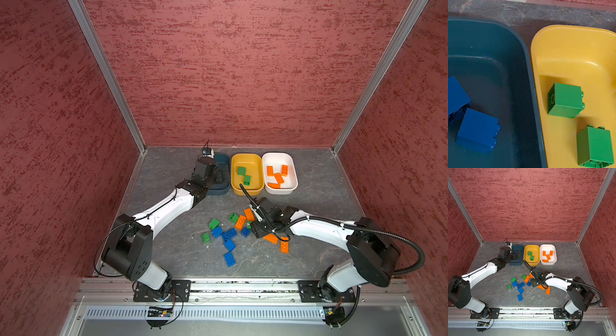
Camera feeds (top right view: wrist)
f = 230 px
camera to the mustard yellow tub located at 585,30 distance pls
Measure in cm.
34.3 centimeters.
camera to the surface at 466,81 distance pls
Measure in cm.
31.6 centimeters.
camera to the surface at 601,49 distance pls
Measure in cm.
37.2 centimeters.
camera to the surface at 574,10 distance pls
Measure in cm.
45.7 centimeters.
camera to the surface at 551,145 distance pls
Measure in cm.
31.3 centimeters.
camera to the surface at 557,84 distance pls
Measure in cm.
32.1 centimeters.
